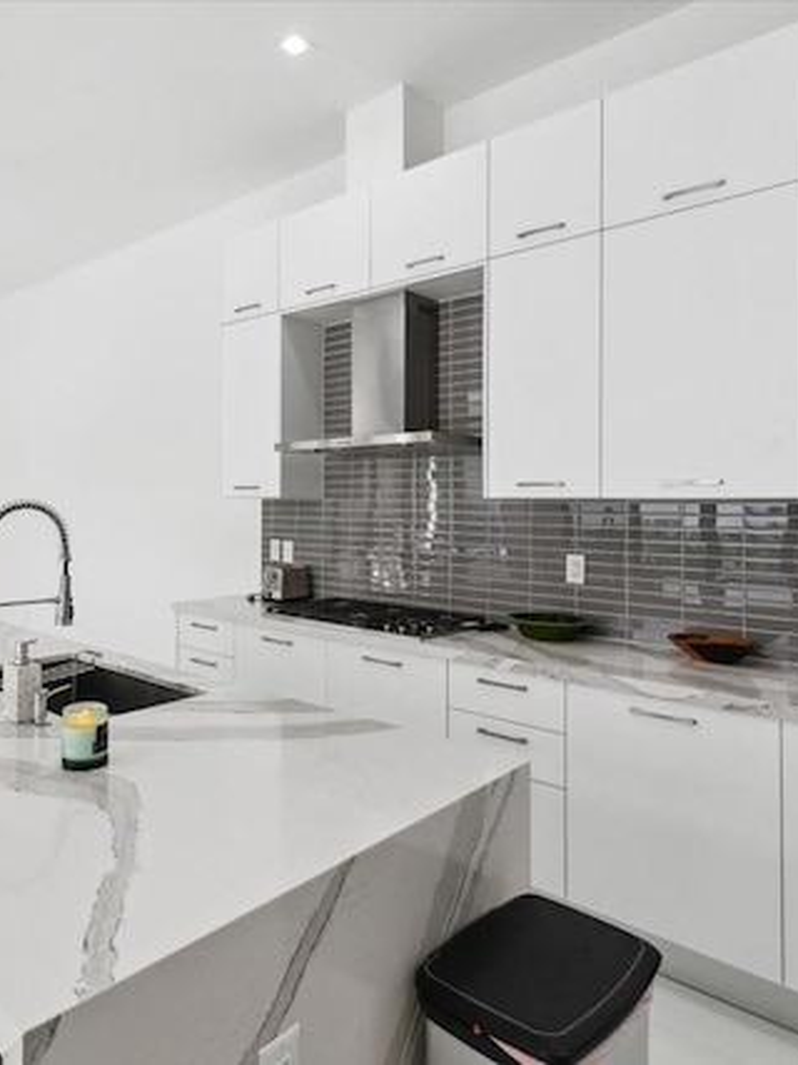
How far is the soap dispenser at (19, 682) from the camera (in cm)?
183.5
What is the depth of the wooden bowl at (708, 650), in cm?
252.5
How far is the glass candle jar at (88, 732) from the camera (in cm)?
154.8
